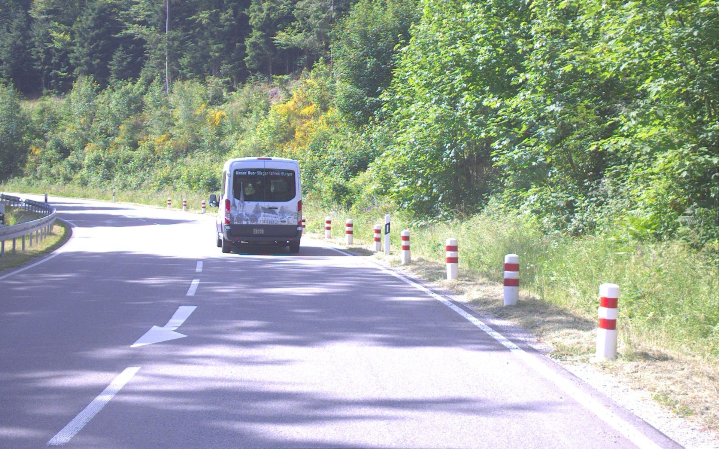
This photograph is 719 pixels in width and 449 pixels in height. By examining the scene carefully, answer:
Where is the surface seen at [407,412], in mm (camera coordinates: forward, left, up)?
(9483, -375, -1414)

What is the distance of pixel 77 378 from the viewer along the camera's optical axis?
36.0 feet

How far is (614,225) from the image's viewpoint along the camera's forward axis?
23.0 meters

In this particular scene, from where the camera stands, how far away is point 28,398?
9805 mm

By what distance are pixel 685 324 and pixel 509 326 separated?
2067 millimetres

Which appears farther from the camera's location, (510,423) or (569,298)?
(569,298)

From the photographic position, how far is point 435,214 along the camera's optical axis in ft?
125

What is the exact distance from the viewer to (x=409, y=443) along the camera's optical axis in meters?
8.17

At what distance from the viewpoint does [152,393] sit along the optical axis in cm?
1011

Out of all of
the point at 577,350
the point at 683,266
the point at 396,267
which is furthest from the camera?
the point at 396,267

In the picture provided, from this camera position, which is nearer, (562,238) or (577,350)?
(577,350)

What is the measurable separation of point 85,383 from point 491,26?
2182 centimetres

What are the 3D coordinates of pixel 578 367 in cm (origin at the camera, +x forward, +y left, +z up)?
(1192, -205, -137)

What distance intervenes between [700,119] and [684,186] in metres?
1.31

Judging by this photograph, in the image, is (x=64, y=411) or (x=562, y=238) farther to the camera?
(x=562, y=238)

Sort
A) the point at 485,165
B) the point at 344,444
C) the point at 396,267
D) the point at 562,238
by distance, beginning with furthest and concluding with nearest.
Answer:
the point at 485,165, the point at 396,267, the point at 562,238, the point at 344,444

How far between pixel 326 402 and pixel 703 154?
1121cm

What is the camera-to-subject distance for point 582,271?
69.2ft

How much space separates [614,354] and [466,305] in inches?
248

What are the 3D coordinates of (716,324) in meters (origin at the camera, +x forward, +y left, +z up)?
(14.24, -3.98, -1.16)

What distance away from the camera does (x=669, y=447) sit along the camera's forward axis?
8.10m

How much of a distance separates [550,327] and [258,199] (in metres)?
17.3

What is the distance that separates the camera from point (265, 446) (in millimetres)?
7992
